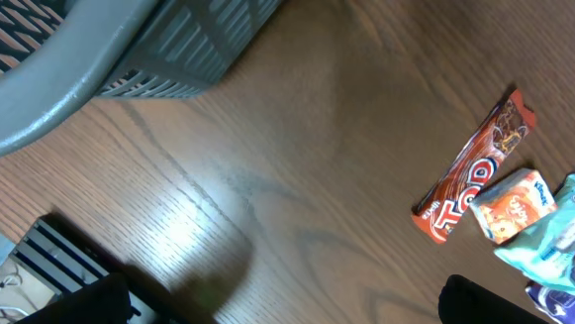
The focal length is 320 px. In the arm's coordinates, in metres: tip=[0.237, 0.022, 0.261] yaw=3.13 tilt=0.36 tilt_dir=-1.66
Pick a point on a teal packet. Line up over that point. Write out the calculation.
Teal packet: at (550, 248)
Going straight down, the gripper lands at: (276, 185)
Gap right in the image ≈ 0.288 m
Gap up in the image ≈ -0.060 m
Image right, in the arm's axes = (cos(yaw), sin(yaw)) = (cos(3.13), sin(3.13)) = (-1.000, 0.012)
Image up, in the arm's axes = (-sin(yaw), cos(yaw)) = (-0.012, -1.000)
Move = gap right · image right + gap up · image up = 0.288 · (-1.000, 0.012) + (-0.060) · (-0.012, -1.000) = (-0.287, 0.063) m
New position = tip + move = (0.237, 0.022) + (-0.287, 0.063) = (-0.050, 0.085) m
Distance to move = √((-0.287)² + 0.063²) = 0.294 m
Lined up to begin with (within 0.02 m)? 0.294 ≥ 0.02, so no
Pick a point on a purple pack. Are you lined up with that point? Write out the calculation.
Purple pack: at (572, 310)
Going straight down, the gripper lands at: (276, 185)
Gap right in the image ≈ 0.308 m
Gap up in the image ≈ -0.123 m
Image right, in the arm's axes = (cos(yaw), sin(yaw)) = (cos(3.13), sin(3.13)) = (-1.000, 0.012)
Image up, in the arm's axes = (-sin(yaw), cos(yaw)) = (-0.012, -1.000)
Move = gap right · image right + gap up · image up = 0.308 · (-1.000, 0.012) + (-0.123) · (-0.012, -1.000) = (-0.307, 0.127) m
New position = tip + move = (0.237, 0.022) + (-0.307, 0.127) = (-0.070, 0.149) m
Distance to move = √((-0.307)² + 0.127²) = 0.332 m
Lined up (within 0.02 m)? 0.332 ≥ 0.02, so no
